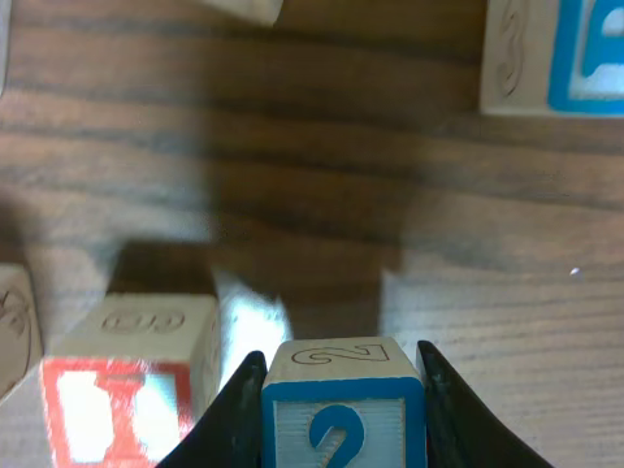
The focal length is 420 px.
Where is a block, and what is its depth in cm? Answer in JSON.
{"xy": [342, 397], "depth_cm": 7.6}
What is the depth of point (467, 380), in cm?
12.6
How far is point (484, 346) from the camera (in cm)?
12.4
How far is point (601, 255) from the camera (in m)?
0.118
